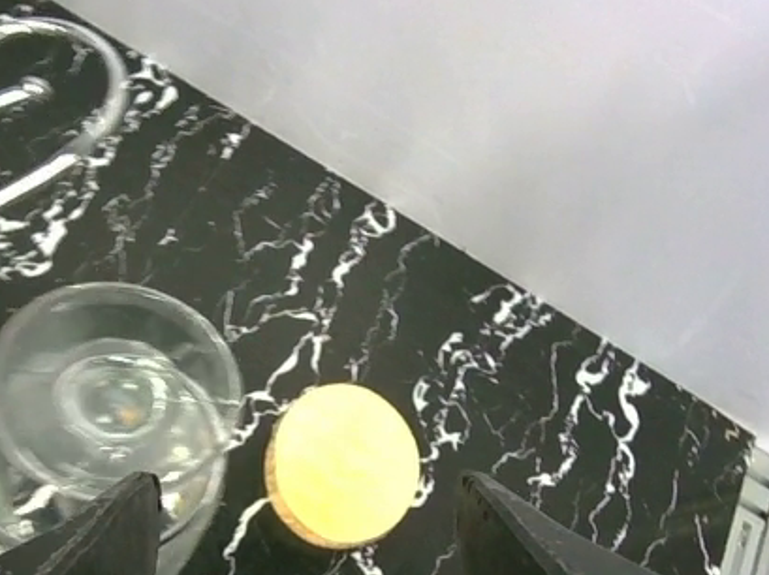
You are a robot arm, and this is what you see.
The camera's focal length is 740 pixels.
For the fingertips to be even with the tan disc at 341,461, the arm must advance 0.203 m.
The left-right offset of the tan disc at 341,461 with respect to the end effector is 0.021 m right.
